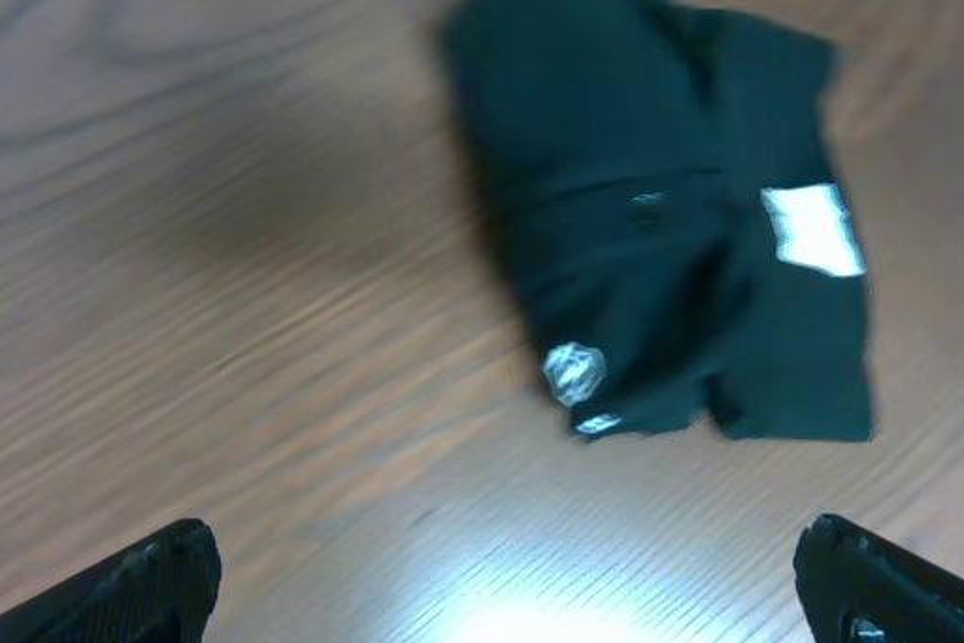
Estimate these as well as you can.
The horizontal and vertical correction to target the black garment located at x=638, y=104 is 5.2 centimeters right and 4.7 centimeters up.
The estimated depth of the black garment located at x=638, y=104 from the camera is 24.4 centimeters.
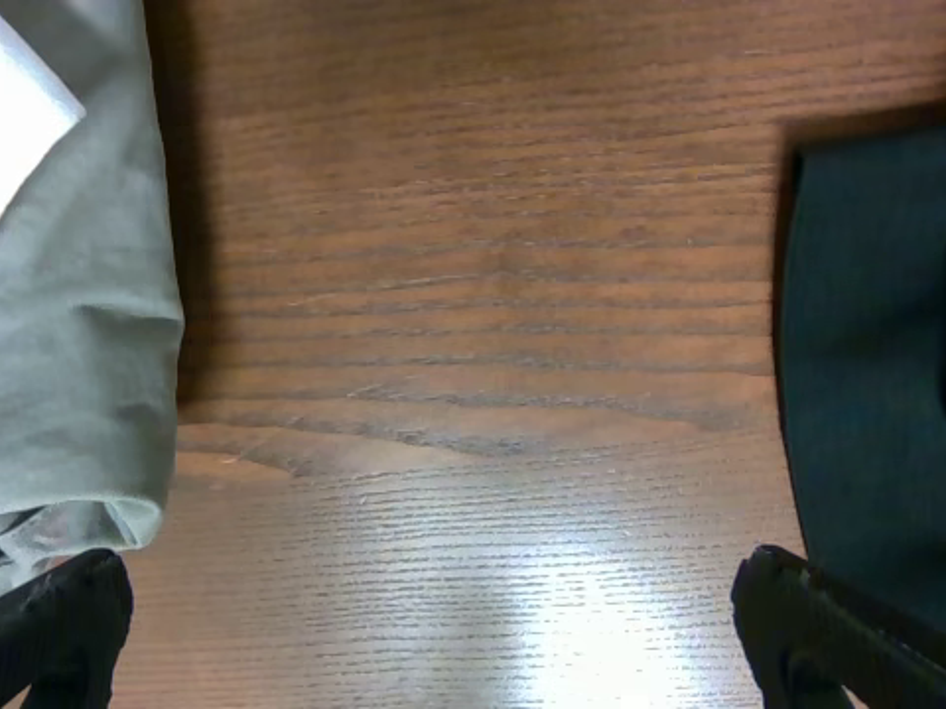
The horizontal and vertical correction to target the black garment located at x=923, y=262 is 17.6 centimeters right and 0.2 centimeters up.
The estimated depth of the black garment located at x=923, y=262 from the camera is 22.7 centimeters.
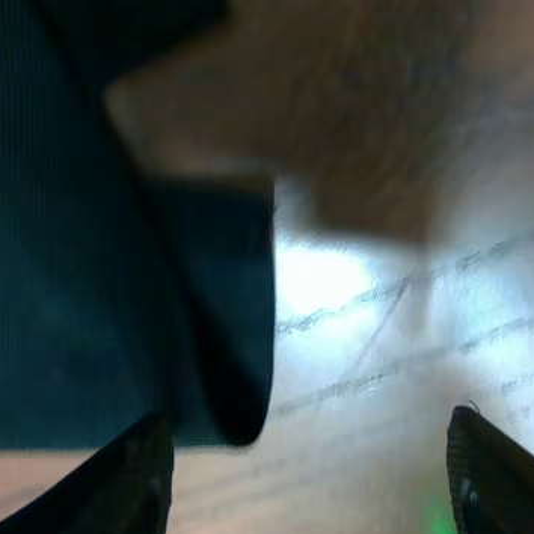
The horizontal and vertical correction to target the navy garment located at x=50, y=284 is 5.7 centimeters left and 2.3 centimeters up.
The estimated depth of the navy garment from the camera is 10.8 centimeters.
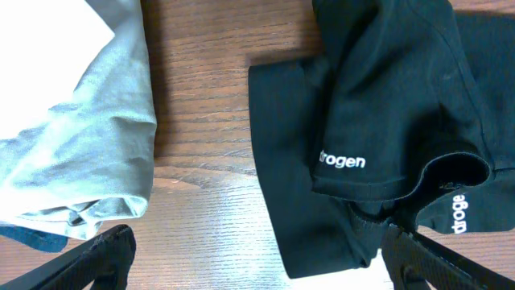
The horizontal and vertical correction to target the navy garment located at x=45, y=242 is 20.6 centimeters left and 12.1 centimeters down.
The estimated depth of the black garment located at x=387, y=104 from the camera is 18.8 centimeters.
